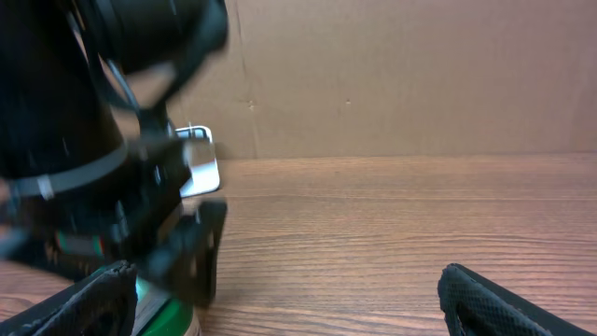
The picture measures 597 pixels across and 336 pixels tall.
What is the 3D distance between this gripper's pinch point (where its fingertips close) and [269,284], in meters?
0.26

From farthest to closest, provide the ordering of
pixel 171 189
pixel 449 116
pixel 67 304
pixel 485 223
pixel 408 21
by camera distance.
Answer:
pixel 449 116
pixel 408 21
pixel 485 223
pixel 171 189
pixel 67 304

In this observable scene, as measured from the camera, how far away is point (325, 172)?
578 millimetres

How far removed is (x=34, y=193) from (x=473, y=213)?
472mm

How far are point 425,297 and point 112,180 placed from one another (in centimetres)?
29.8

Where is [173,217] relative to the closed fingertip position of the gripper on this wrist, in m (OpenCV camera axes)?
(-0.072, -0.005, 0.083)

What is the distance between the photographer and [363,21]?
1.709 feet

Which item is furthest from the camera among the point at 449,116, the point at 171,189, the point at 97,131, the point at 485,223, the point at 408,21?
the point at 449,116

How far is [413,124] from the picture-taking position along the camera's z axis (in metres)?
0.58

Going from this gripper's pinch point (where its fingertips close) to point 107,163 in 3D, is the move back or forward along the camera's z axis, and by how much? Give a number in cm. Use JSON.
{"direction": "forward", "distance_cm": 6.2}

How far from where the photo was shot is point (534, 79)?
1.714 ft

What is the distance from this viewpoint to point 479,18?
0.49 meters

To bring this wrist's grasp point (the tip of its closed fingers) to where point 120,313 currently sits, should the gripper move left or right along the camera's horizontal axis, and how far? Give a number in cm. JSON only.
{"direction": "left", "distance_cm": 5.0}

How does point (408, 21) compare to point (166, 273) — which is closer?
point (166, 273)

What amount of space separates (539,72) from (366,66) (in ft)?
0.97

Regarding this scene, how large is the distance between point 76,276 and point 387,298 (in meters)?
0.27

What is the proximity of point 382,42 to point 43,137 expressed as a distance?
1.705 feet

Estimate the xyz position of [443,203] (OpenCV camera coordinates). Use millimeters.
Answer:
(221, 55, 451)

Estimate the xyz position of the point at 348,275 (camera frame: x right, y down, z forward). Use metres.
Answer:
(0.059, 0.122, 0.339)

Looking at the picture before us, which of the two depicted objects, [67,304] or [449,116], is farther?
[449,116]

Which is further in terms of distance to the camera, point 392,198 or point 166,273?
point 392,198

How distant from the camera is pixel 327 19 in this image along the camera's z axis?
20.74 inches

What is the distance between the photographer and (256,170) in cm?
60.4

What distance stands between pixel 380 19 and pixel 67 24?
491mm

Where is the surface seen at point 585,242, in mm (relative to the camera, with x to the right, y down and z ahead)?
(345, 90, 357)

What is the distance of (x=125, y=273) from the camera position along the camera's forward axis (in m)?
0.09

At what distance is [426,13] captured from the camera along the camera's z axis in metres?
0.50
